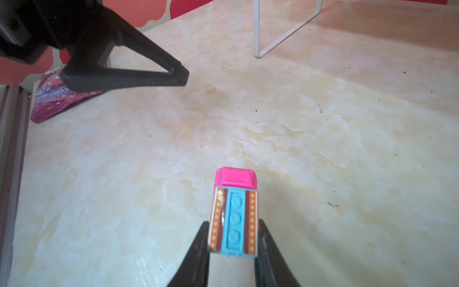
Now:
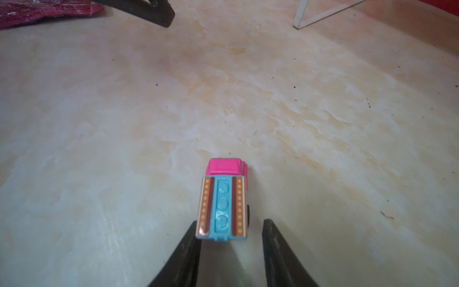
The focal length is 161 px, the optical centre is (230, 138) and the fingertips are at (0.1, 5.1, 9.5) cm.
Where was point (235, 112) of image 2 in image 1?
[208, 143]
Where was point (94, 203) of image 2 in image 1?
[112, 235]
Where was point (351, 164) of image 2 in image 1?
[303, 166]
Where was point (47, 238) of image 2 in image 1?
[84, 265]
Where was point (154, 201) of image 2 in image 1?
[152, 227]
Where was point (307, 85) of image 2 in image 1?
[266, 106]
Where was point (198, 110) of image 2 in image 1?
[181, 148]
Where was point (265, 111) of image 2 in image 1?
[232, 137]
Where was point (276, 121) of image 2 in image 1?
[241, 143]
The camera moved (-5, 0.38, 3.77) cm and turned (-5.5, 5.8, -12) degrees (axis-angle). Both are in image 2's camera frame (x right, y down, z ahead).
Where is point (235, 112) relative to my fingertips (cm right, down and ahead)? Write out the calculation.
Same point in image 1: (208, 143)
Lens distortion: small
Corrected for the turn = (208, 143) rotated by (5.5, -5.8, 12) degrees = (192, 121)
Shift in x = 192 − 235 = -43 px
Pixels from centre = 192 − 230 = -38 px
Depth = (focal length × move right − pixels from centre × move ahead) ÷ shift = (161 × (-5) − (-38) × 3.77) ÷ (-43) = (-805 − (-143.26)) ÷ (-43) = -661.74 ÷ (-43) = 15.4 cm
Right of the camera = (x − centre x) × depth ÷ focal length = (235 − 230) × 15.4 ÷ 161 = 0.5 cm
Down from the camera = (y − centre y) × depth ÷ focal length = (112 − 138) × 15.4 ÷ 161 = -2.5 cm
From the fingertips = (right, down, depth) − fingertips = (0.5, -2.5, 15.4) − (0.1, 5.1, 9.5) = (0.4, -7.6, 5.9) cm
Between the fingers? no
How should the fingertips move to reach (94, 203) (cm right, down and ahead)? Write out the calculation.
Same point in image 1: (112, 235)
Lens distortion: small
Corrected for the turn = (112, 235) rotated by (5.5, -5.8, 12) degrees = (74, 194)
Shift in x = 74 − 94 = -20 px
Pixels from centre = 74 − 230 = -156 px
Depth = (focal length × move right − pixels from centre × move ahead) ÷ shift = (161 × (-5) − (-156) × 3.77) ÷ (-20) = (-805 − (-588.12)) ÷ (-20) = -216.88 ÷ (-20) = 10.8 cm
Right of the camera ≈ -9.2 cm
Down from the camera ≈ 4.1 cm
From the fingertips = (right, down, depth) − fingertips = (-9.2, 4.1, 10.8) − (0.1, 5.1, 9.5) = (-9.3, -1.0, 1.3) cm
Between the fingers? no
